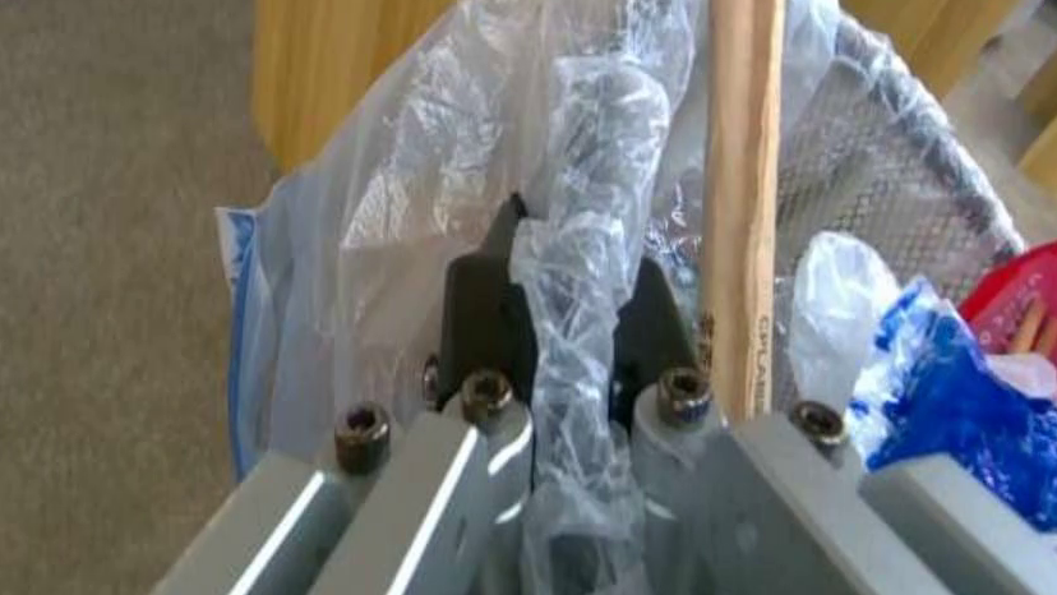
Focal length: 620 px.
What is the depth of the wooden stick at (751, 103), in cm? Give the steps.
True span: about 1.4 cm
Edges: (710, 102), (779, 105)
Apparent span = sqrt((779 - 710)^2 + (105 - 102)^2) = 69 px
Depth = focal length * true span / apparent span = 620 * 1.4 / 69 = 12.6 cm
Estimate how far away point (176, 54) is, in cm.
64.5
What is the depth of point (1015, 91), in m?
1.449
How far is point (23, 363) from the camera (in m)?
0.426
